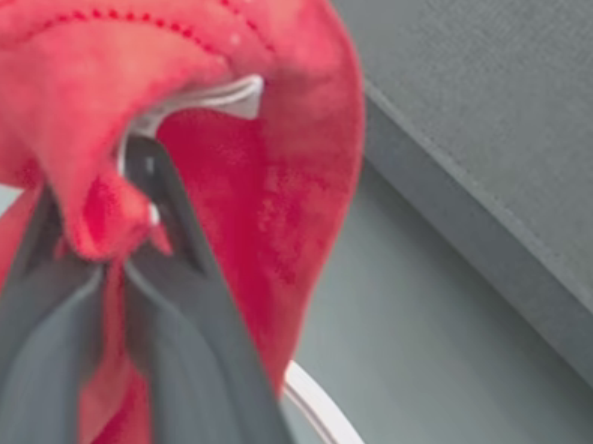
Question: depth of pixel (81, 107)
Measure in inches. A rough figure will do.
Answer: 3 inches

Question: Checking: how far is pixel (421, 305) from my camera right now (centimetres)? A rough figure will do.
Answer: 53 centimetres

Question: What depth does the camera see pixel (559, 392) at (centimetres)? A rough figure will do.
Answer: 53 centimetres

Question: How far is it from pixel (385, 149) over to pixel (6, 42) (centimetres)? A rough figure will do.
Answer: 40 centimetres

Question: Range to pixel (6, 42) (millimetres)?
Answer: 77 millimetres

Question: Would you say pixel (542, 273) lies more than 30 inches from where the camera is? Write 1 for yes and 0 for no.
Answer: 0

